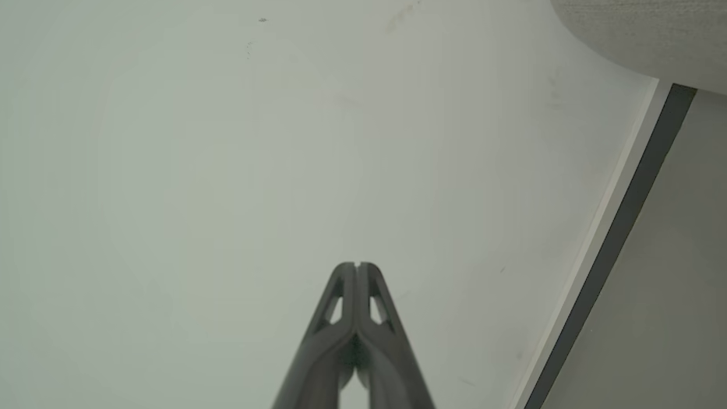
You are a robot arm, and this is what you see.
The offset in depth of the spot at x=550, y=272 relative to the spot at x=452, y=1 is 168 mm.
Of the spot at x=541, y=3 and the spot at x=116, y=307, the shallower in depth is the spot at x=541, y=3.
The photo places the spot at x=457, y=279 at a depth of 644 mm.
Of the spot at x=676, y=237 and the spot at x=107, y=401, the camera is closer to the spot at x=676, y=237.
